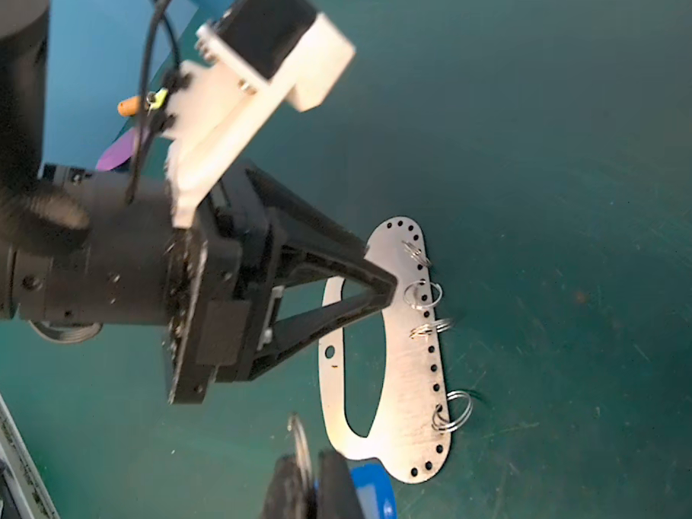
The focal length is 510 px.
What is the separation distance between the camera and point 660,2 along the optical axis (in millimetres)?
314

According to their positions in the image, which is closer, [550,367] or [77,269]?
[77,269]

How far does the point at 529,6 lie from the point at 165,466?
0.412 meters

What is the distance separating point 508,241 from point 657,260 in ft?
0.237

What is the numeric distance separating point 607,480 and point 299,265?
0.506ft

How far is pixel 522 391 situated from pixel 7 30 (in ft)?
0.838

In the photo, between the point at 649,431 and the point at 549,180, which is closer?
the point at 649,431

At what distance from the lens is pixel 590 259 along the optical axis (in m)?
0.277

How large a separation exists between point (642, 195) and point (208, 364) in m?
0.229

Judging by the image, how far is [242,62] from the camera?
16.8cm

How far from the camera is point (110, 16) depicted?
70.1 centimetres

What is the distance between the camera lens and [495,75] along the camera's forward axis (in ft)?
1.190

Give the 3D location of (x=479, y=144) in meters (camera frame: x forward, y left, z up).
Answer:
(0.345, -0.089, 0.075)

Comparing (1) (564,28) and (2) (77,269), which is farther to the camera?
(1) (564,28)

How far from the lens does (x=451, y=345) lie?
11.82 inches

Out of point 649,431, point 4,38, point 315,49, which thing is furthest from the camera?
point 649,431

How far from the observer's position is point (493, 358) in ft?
0.932

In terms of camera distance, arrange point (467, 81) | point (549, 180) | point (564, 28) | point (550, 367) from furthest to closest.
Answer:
point (467, 81) > point (564, 28) > point (549, 180) > point (550, 367)

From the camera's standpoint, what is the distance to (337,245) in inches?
9.21

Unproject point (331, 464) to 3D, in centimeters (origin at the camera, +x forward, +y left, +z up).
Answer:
(9.3, 0.3, -3.2)

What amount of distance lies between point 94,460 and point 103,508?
4.2cm

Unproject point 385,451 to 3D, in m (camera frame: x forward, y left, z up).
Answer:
(0.296, -0.020, -0.094)

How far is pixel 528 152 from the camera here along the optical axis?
32.3 cm
